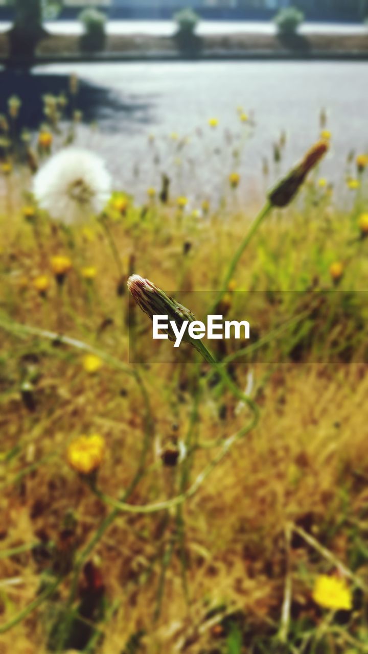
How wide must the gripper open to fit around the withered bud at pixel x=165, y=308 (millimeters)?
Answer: Maybe 8 mm.
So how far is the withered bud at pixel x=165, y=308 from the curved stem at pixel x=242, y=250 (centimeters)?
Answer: Looks like 12.8 cm.
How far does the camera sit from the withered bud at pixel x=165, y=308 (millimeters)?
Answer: 257 mm, roughly.
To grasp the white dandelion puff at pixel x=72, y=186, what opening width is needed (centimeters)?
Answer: Maybe 3.9 cm.
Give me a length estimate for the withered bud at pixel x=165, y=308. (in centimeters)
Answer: Estimated 3.1 cm.
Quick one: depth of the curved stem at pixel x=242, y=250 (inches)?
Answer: About 14.9 in from the camera.
